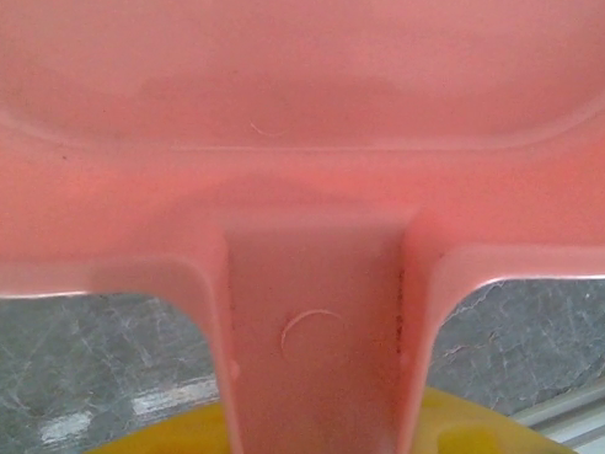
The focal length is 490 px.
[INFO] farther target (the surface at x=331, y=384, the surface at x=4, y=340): The surface at x=4, y=340.
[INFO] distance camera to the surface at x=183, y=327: 285 mm.
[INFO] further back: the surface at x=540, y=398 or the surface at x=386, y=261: The surface at x=540, y=398.
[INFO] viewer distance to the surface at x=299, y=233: 61 mm.
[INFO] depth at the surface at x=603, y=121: 76 mm.
